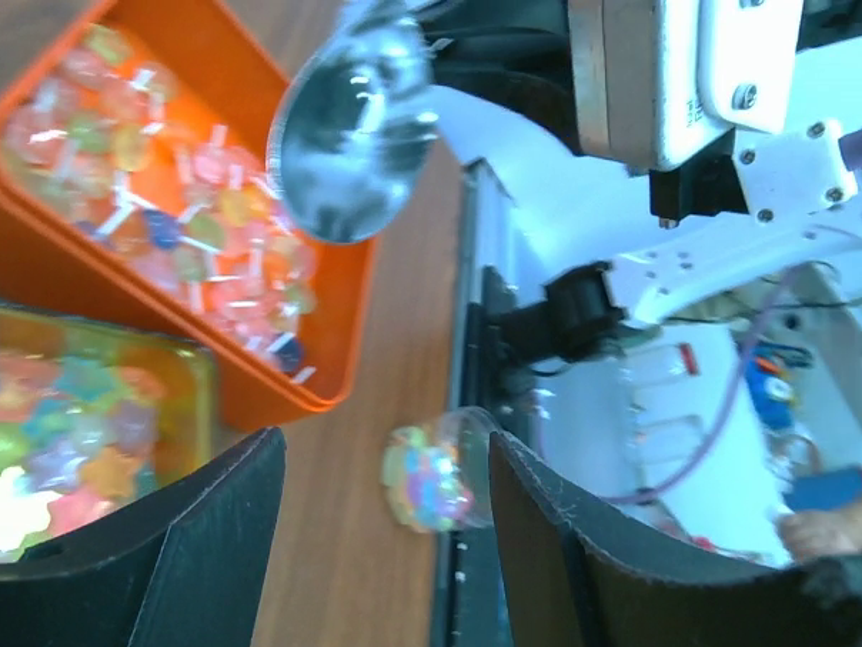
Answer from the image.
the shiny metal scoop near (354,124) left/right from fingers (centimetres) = left: 1.1
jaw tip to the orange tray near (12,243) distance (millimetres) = 154
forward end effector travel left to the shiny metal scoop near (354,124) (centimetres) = 9.6
